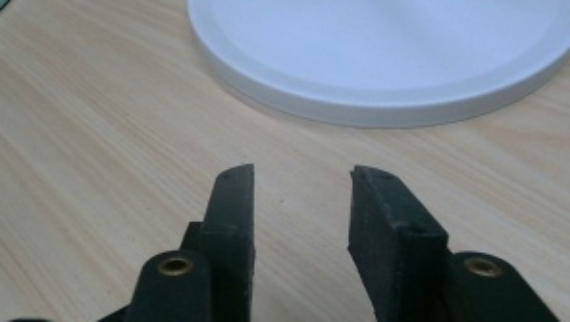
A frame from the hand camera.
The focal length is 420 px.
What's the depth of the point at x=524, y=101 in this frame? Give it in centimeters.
18.6 cm
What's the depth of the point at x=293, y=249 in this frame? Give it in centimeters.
15.1 cm
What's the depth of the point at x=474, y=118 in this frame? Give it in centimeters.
18.2 cm
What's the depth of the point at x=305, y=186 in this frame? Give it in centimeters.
16.8 cm
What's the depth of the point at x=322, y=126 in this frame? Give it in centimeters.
18.6 cm
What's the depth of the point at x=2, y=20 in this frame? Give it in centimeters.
25.6 cm
